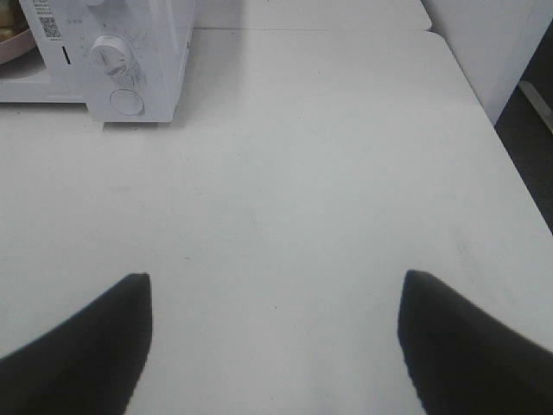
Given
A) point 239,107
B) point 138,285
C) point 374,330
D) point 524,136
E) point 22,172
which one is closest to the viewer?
point 138,285

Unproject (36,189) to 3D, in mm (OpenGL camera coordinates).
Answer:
(-252, 1, -458)

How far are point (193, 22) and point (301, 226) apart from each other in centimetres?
39.1

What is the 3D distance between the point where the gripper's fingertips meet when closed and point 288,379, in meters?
0.245

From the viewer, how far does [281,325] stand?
0.365 metres

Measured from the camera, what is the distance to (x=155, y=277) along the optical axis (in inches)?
15.46

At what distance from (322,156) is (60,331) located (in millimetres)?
433

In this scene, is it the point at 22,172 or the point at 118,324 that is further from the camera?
the point at 22,172

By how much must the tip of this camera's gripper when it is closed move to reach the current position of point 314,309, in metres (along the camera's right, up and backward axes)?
(0.033, -0.072, -0.255)

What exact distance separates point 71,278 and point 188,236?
10.9cm

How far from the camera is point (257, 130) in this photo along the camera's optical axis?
20.87 inches

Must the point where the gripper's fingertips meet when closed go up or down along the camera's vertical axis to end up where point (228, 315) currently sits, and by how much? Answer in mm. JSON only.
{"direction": "down", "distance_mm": 75}

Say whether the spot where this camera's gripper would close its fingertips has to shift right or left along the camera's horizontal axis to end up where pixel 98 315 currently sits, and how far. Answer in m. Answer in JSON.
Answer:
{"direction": "left", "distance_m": 0.037}

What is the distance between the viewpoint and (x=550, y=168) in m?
1.575

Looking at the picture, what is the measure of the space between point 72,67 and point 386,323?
39.8 centimetres

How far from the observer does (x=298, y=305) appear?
37.7 centimetres

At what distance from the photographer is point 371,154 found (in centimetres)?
50.8

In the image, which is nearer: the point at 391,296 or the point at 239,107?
the point at 391,296

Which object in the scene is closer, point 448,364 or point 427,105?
point 448,364

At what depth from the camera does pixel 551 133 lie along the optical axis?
66.38 inches

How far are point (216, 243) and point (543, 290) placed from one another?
0.303 m

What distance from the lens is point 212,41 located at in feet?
2.172

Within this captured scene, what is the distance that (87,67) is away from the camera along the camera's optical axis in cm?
45.1

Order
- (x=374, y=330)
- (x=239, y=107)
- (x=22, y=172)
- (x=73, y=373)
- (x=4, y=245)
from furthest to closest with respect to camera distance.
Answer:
(x=239, y=107), (x=22, y=172), (x=4, y=245), (x=374, y=330), (x=73, y=373)

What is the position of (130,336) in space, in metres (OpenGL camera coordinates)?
(-0.034, -0.034, -0.102)

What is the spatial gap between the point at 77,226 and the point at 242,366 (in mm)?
215

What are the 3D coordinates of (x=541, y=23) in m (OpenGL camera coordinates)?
(0.299, 0.188, -0.490)
